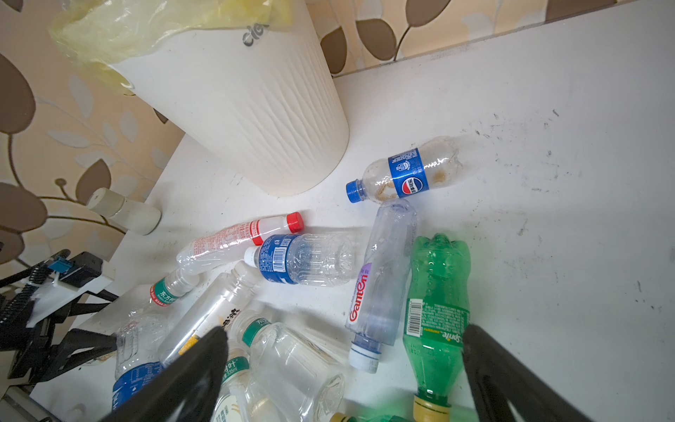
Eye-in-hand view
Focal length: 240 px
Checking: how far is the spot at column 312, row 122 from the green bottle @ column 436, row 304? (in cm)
about 26.9 cm
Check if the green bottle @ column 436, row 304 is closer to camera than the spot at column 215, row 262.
yes
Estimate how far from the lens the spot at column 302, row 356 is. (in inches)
about 9.9 in
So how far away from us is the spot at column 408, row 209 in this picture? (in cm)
about 29.9 cm
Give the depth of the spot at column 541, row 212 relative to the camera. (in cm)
about 27.7 cm
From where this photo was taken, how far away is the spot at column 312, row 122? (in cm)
about 34.4 cm
